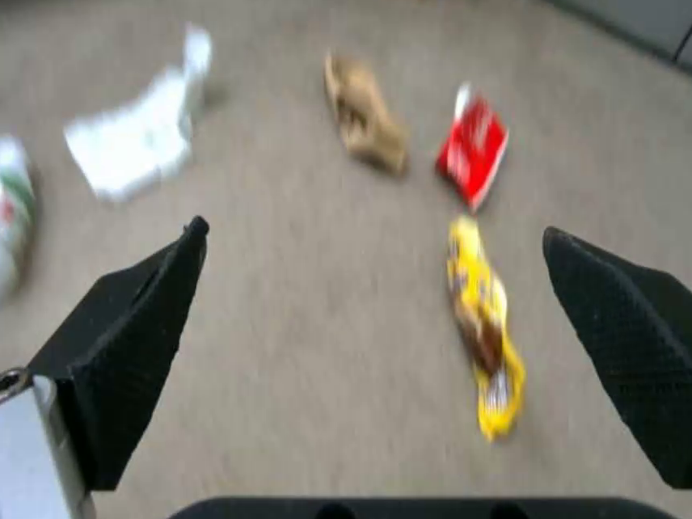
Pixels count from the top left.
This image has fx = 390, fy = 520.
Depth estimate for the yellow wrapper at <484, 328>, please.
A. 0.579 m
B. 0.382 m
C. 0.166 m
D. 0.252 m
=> B. 0.382 m
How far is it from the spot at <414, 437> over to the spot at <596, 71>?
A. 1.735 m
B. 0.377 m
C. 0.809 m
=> C. 0.809 m
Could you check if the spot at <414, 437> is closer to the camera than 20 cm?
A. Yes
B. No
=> B. No
